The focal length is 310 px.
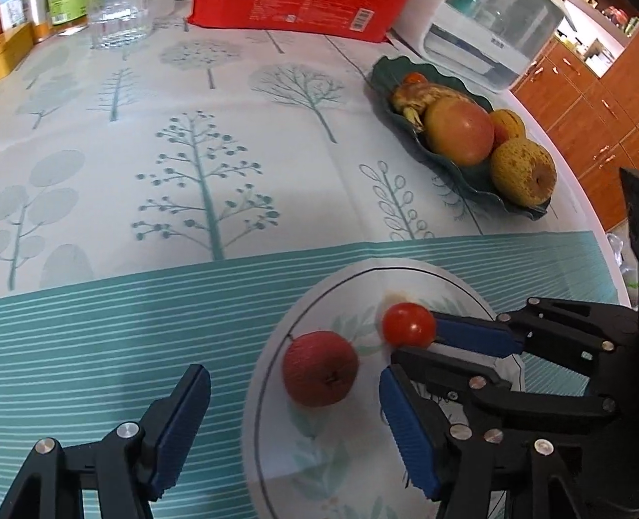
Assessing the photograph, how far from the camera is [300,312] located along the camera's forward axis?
0.152 metres

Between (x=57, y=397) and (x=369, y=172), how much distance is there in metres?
0.236

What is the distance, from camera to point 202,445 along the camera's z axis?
0.357 ft

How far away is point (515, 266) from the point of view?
23.2cm

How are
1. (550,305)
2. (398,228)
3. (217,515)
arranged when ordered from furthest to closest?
(398,228)
(550,305)
(217,515)

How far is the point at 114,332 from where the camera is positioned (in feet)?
0.385

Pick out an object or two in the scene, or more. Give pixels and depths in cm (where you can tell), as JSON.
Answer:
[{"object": "dark green leaf-shaped dish", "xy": [468, 187]}, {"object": "table", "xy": [204, 163], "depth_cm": 17.6}]

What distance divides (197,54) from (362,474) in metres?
0.360

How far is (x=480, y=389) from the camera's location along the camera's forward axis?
3.93 inches

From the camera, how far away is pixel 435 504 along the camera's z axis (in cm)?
12.4

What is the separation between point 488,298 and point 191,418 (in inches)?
8.12

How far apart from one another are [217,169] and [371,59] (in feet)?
0.941

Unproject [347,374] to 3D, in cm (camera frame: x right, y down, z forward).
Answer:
(1.2, 4.7, 12.0)

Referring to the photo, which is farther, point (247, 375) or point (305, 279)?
point (305, 279)

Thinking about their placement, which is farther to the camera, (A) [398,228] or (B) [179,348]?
(A) [398,228]

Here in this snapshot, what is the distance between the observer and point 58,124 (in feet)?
0.517

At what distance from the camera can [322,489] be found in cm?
11.4

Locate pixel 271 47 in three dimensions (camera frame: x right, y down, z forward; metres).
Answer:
(-0.046, -0.237, 0.278)
